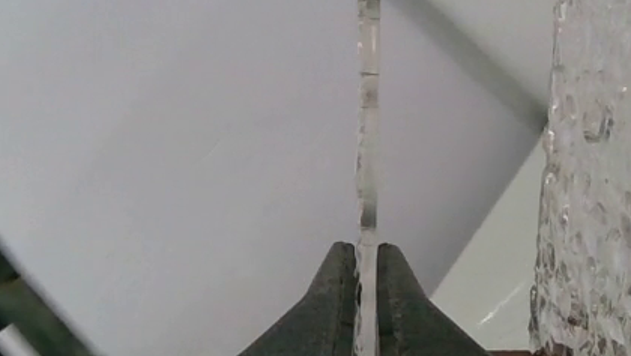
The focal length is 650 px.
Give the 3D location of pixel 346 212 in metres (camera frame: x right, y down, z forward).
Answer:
(0.044, 0.047, 0.882)

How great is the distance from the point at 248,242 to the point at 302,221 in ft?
0.25

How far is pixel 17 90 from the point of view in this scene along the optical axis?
0.79 metres

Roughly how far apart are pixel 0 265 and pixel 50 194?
46.5 cm

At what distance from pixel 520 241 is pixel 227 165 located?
37.8cm

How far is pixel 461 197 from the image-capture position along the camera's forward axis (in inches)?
36.11

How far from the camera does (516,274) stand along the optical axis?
69.9 centimetres

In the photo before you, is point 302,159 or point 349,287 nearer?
point 349,287

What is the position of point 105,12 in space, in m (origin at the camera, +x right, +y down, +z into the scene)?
(-0.252, -0.201, 0.812)

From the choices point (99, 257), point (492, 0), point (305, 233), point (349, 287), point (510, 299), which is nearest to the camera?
point (349, 287)

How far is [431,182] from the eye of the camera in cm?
90.7

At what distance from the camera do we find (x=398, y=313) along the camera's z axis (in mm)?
98

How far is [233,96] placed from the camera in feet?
2.77

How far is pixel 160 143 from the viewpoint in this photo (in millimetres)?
829

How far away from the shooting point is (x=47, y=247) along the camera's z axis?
805 mm

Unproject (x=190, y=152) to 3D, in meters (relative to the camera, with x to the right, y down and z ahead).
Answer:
(-0.156, -0.032, 0.836)

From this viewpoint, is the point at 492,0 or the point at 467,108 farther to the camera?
the point at 467,108

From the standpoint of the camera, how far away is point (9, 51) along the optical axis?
79.0cm

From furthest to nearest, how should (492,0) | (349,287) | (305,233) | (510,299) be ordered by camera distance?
(305,233)
(492,0)
(510,299)
(349,287)

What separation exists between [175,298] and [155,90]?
261 mm

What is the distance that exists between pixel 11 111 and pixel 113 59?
0.430ft

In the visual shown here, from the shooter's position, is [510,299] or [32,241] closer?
[510,299]

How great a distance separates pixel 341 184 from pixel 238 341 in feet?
0.81
